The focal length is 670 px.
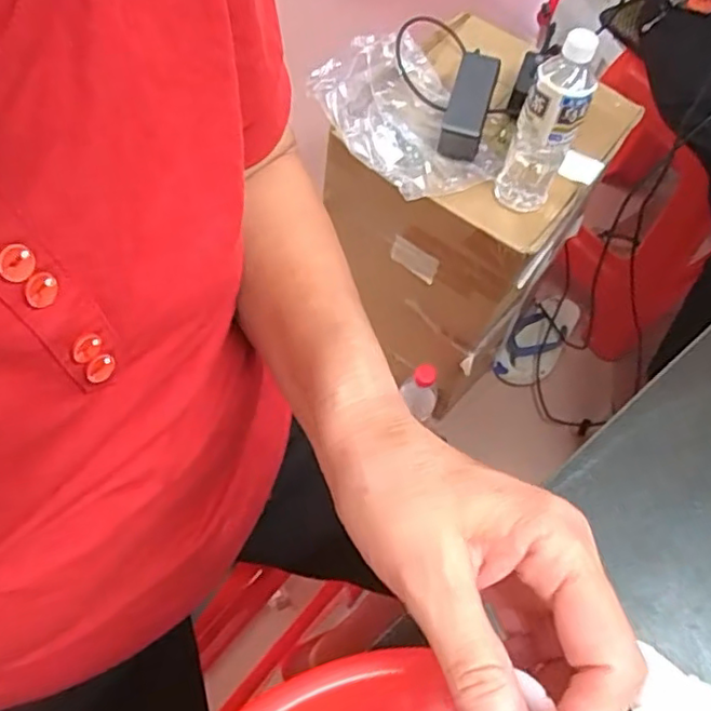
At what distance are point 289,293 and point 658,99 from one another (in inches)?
31.73

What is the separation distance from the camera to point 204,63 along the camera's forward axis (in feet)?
0.86

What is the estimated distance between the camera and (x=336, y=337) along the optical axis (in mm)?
278

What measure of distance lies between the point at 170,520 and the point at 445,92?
720 millimetres

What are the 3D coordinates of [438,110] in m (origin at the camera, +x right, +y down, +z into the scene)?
(0.107, -0.318, 0.867)

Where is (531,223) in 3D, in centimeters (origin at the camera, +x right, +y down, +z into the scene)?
(20.9, -15.7, 79.4)

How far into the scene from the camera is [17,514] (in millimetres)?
277

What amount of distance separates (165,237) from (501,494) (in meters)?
0.17

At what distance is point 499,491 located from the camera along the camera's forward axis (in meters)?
0.22

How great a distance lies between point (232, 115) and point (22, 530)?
197mm

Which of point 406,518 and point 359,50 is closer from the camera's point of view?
point 406,518

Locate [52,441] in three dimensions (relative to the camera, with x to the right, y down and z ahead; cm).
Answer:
(-12.6, 3.6, 27.7)

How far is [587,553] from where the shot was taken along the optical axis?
0.21 m

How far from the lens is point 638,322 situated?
111.0cm

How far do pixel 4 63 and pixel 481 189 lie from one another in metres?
0.66

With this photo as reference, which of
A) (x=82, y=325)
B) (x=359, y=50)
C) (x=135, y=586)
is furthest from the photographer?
(x=359, y=50)

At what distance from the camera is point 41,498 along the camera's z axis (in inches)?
11.15

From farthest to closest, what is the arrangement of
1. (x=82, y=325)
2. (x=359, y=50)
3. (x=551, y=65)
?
1. (x=359, y=50)
2. (x=551, y=65)
3. (x=82, y=325)

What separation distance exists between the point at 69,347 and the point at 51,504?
0.08 metres

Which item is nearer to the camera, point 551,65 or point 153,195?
point 153,195

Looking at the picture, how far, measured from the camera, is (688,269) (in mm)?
1025

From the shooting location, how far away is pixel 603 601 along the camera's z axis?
0.20 metres
